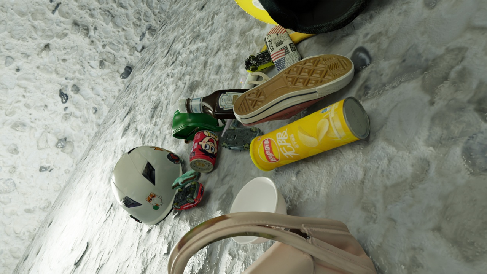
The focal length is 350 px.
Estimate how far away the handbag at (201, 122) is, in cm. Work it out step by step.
Opposite edges: (172, 122), (223, 129)
Real span: about 14.3 cm
Span in pixels = sqrt((223 - 172)^2 + (129 - 122)^2) = 51 px
Depth = focal length * real span / span in pixels = 350 * 14.3 / 51 = 98.1 cm
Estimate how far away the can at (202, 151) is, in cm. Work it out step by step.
Opposite edges: (208, 131), (199, 172)
Real span: about 10.9 cm
Span in pixels = sqrt((208 - 199)^2 + (172 - 131)^2) = 42 px
Depth = focal length * real span / span in pixels = 350 * 10.9 / 42 = 90.8 cm
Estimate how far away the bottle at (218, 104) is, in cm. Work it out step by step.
Opposite edges: (178, 110), (249, 89)
Real span: about 18.2 cm
Span in pixels = sqrt((249 - 178)^2 + (110 - 89)^2) = 74 px
Depth = focal length * real span / span in pixels = 350 * 18.2 / 74 = 86.1 cm
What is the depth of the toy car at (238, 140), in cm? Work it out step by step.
Opposite edges: (222, 135), (261, 135)
Real span: about 9.1 cm
Span in pixels = 261 - 222 = 39 px
Depth = focal length * real span / span in pixels = 350 * 9.1 / 39 = 81.7 cm
